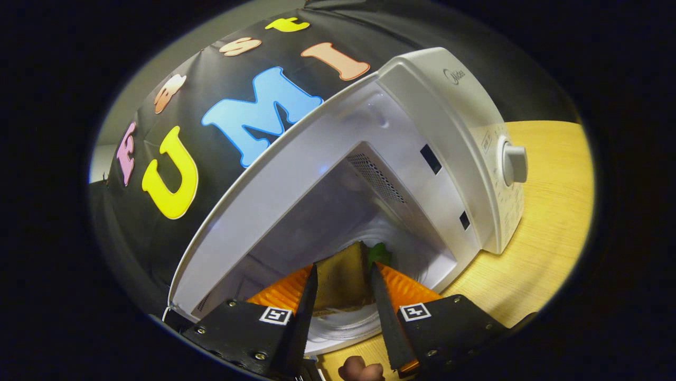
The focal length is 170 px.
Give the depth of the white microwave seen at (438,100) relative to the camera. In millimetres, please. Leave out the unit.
71

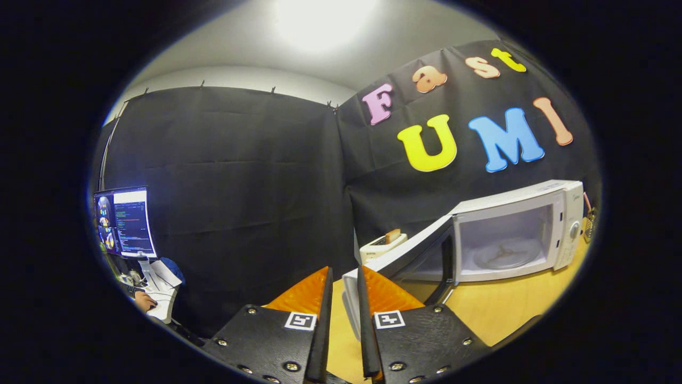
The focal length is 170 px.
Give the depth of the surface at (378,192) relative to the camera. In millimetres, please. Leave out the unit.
1069

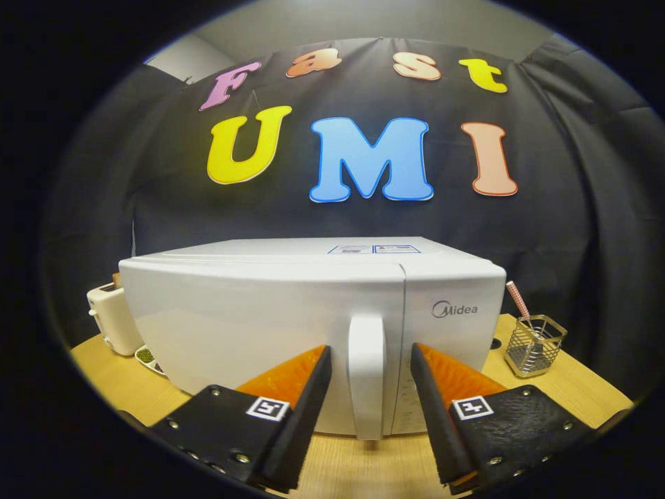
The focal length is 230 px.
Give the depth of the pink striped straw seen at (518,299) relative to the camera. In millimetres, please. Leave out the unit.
273

